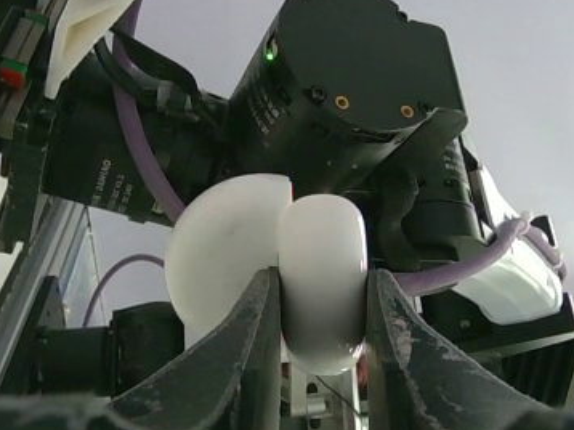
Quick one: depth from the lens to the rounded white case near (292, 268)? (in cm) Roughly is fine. 13 cm
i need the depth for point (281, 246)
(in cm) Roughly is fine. 14 cm
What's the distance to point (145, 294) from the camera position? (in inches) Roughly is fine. 37 in
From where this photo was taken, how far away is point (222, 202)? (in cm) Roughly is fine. 15 cm
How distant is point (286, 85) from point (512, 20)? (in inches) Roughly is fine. 28 in
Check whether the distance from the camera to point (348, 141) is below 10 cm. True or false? False
